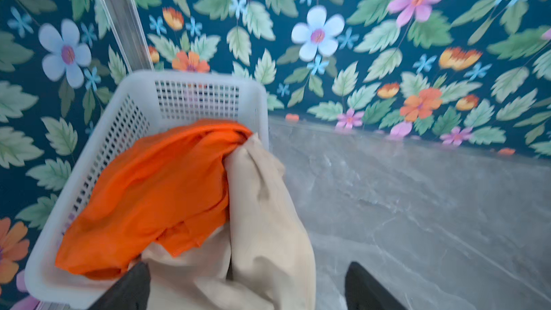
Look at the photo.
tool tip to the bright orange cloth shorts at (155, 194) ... 17.9 centimeters.
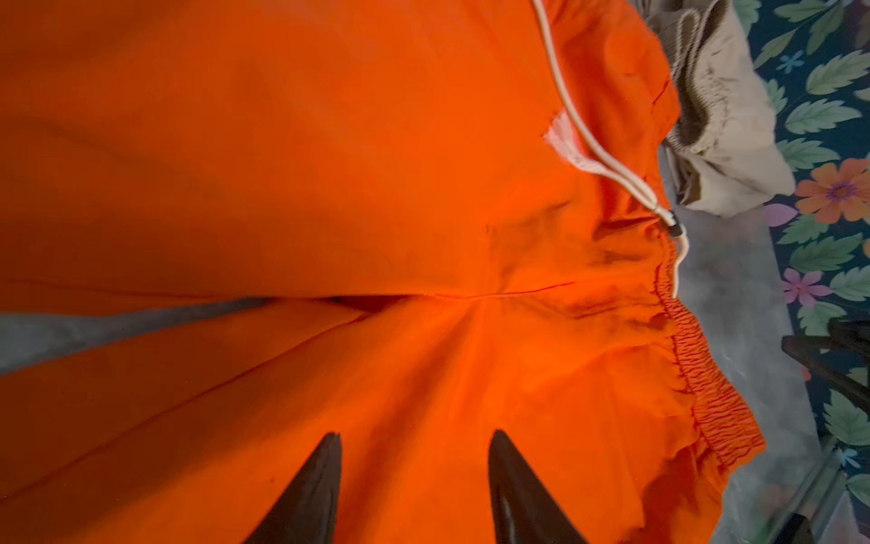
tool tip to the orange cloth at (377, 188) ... 12.2 centimeters.
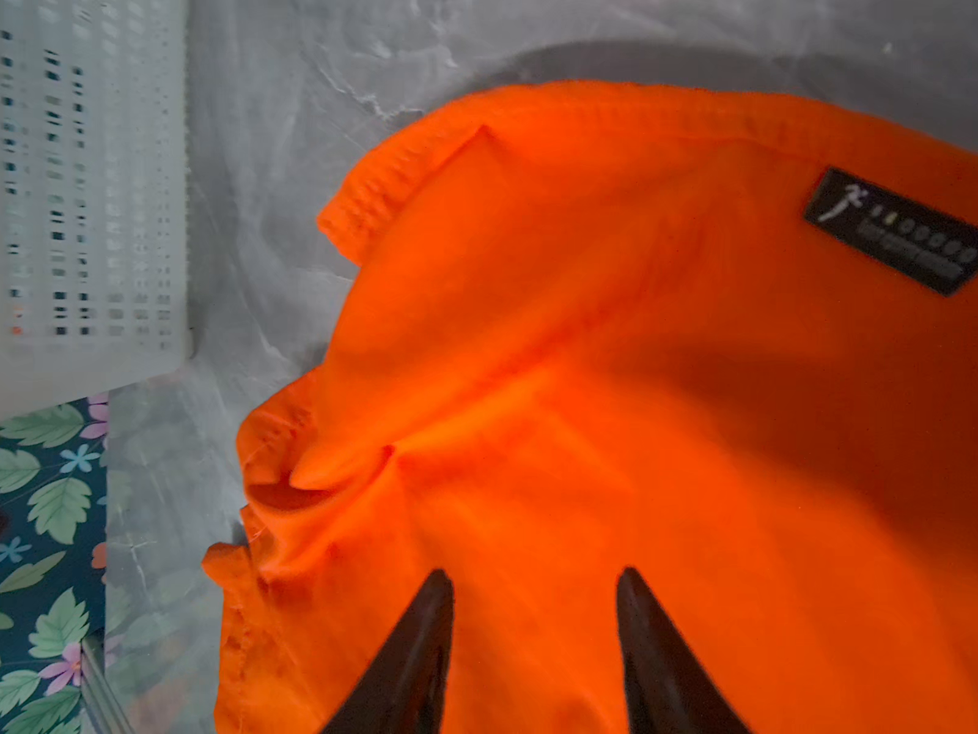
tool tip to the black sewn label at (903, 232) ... 12.1 centimeters.
